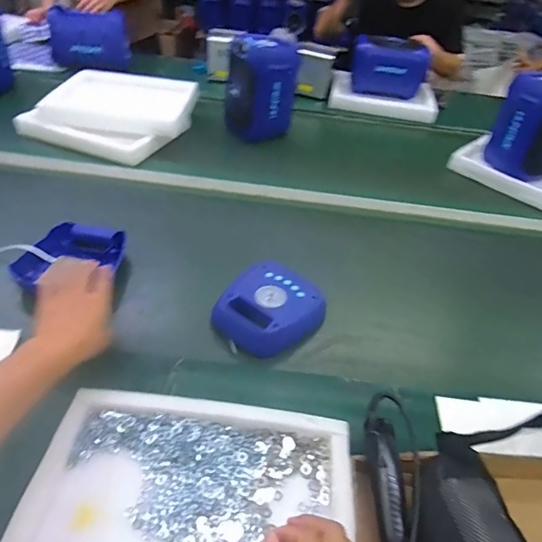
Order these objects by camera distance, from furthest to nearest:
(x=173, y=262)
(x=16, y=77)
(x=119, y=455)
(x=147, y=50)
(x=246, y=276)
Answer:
1. (x=147, y=50)
2. (x=16, y=77)
3. (x=173, y=262)
4. (x=246, y=276)
5. (x=119, y=455)

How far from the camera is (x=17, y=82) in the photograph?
1426mm

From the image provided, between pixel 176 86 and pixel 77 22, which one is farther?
pixel 77 22

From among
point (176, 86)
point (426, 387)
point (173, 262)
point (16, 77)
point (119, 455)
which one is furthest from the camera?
point (16, 77)

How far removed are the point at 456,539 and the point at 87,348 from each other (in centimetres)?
48.6

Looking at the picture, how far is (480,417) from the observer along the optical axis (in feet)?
2.105

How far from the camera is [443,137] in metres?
1.407

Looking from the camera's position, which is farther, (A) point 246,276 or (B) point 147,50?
(B) point 147,50

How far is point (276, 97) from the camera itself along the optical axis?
3.923 feet

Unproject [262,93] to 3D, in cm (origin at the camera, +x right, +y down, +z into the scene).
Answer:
(-2.1, -45.7, 114.7)

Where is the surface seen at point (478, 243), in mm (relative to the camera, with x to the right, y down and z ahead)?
(451, -60, 967)

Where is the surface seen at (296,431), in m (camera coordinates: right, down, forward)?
(0.033, 0.206, 0.574)

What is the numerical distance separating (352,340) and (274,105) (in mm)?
729

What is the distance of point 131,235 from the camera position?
85.9cm

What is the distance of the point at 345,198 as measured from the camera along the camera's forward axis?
42.98 inches

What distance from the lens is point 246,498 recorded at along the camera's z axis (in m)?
0.515

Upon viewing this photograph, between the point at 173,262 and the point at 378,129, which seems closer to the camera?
the point at 173,262

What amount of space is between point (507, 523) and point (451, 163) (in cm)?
97.0

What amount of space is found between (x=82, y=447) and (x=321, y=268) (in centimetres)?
53.1

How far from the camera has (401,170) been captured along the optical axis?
1.462 meters

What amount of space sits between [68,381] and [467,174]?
3.639ft

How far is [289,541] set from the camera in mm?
428

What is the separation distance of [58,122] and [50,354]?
2.702 ft
